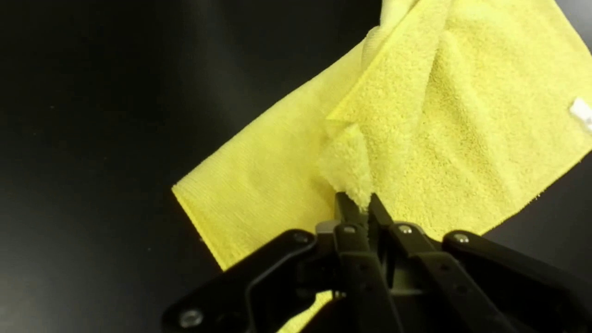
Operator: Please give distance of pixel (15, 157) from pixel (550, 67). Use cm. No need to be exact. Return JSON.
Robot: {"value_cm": 39}
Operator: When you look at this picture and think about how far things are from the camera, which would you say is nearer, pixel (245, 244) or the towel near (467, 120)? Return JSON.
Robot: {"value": "pixel (245, 244)"}
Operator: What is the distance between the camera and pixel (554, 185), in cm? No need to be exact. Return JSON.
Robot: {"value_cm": 27}
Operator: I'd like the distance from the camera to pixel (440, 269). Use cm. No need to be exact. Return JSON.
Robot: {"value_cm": 10}
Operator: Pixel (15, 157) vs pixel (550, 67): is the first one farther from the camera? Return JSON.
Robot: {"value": false}
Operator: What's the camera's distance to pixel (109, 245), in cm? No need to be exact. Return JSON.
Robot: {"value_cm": 21}
